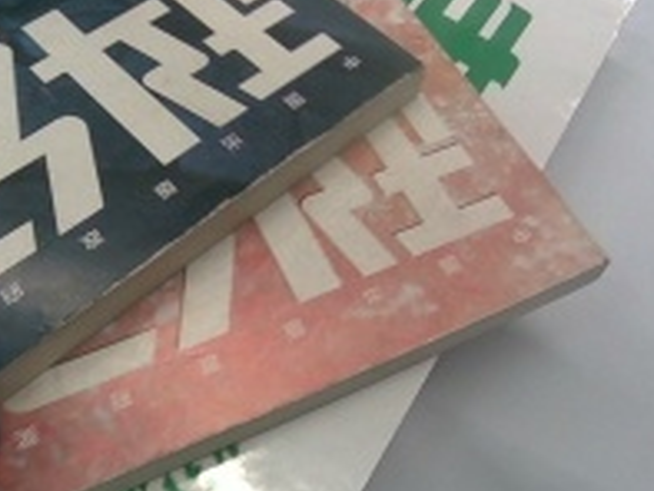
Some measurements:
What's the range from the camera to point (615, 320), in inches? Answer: 5.5 inches
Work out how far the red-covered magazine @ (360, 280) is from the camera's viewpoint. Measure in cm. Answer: 11.0 centimeters
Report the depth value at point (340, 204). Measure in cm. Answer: 11.7 centimeters
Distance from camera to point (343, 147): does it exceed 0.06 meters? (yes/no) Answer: Yes
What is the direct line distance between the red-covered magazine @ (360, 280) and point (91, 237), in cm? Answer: 4.0 centimeters
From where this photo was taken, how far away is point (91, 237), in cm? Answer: 10.3 centimeters
